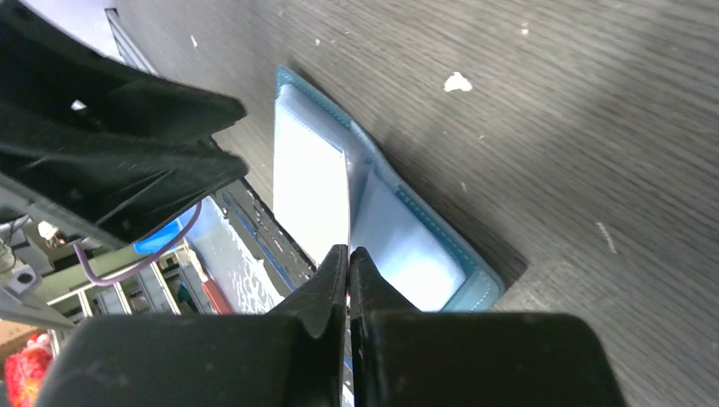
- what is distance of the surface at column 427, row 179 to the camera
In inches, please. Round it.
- Approx. 6 in.
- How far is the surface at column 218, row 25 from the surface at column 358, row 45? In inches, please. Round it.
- Approx. 6 in.
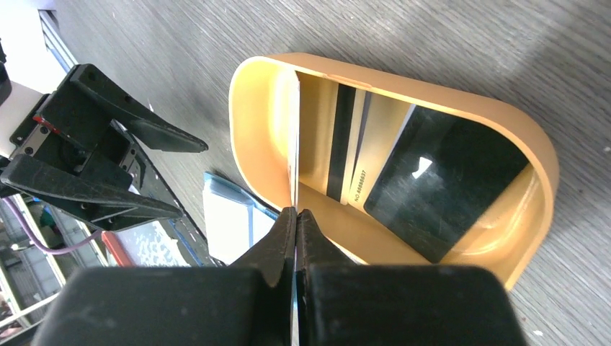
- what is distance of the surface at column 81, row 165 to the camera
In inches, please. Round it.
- Approx. 11 in.
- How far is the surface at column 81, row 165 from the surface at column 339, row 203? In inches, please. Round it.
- Approx. 9 in.
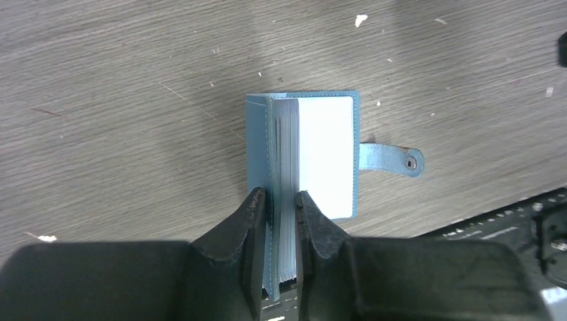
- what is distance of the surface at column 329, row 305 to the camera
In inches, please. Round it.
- Approx. 2 in.
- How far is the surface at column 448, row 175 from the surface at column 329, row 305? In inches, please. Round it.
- Approx. 10 in.
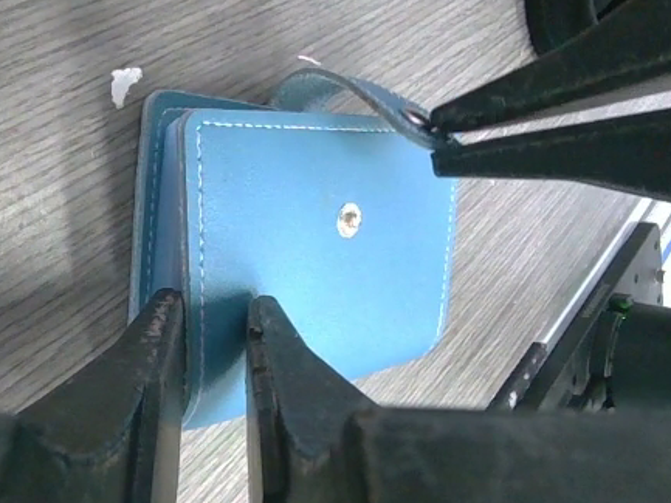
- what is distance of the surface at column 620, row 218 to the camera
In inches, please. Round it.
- Approx. 17 in.
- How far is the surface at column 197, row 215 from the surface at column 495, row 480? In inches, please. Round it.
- Approx. 4 in.
